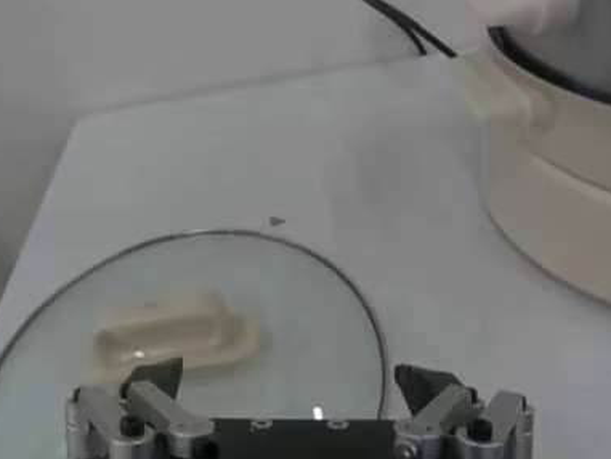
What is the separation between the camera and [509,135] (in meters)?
0.376

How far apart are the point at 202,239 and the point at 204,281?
5.1 cm

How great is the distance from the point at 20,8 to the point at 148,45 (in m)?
0.145

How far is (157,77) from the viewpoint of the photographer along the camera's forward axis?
2.149 ft

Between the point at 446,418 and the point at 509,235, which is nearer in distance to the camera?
the point at 446,418

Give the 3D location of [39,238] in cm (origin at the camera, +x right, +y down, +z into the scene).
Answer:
(-25.8, 0.8, 49.1)

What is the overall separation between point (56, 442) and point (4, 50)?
0.483 metres

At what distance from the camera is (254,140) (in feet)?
1.921

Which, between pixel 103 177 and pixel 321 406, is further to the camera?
pixel 103 177

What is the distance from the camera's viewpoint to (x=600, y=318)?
371 millimetres

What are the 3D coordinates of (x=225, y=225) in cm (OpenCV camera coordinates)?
(-7.4, -0.3, 48.0)

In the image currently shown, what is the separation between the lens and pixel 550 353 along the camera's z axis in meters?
0.354

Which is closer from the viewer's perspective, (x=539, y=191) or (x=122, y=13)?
(x=539, y=191)

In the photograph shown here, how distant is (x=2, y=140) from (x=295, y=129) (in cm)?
39.0

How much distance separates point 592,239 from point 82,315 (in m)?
0.370

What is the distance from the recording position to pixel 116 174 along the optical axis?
56.2 centimetres

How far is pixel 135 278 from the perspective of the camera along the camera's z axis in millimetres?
429

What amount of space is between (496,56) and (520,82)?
33 millimetres

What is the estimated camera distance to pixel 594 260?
1.193 ft

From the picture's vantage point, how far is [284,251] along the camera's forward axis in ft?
1.453

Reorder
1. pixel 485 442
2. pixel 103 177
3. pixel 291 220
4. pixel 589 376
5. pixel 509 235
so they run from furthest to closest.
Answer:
1. pixel 103 177
2. pixel 291 220
3. pixel 509 235
4. pixel 589 376
5. pixel 485 442

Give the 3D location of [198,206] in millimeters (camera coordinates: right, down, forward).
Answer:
(-105, -22, 504)

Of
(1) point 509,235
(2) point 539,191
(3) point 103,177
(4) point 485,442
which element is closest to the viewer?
(4) point 485,442
